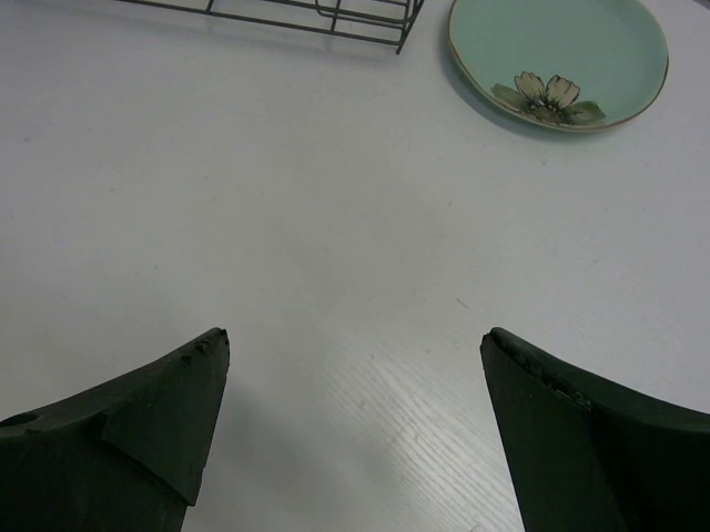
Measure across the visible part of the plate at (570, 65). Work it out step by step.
Physical span ≈ 18.9 cm
Opposite edges: (458, 65), (667, 65)
Span in the image = 667 - 458 = 209 px
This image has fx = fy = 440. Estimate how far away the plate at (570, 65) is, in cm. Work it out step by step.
Distance = focal length · physical span / span in the image = 440 · 18.9 / 209 = 39.8 cm
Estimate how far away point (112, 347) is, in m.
0.29
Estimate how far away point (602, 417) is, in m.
0.07
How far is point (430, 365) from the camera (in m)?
0.30
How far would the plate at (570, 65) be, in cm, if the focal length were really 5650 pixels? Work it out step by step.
Distance = focal length · physical span / span in the image = 5650 · 18.9 / 209 = 510.9 cm
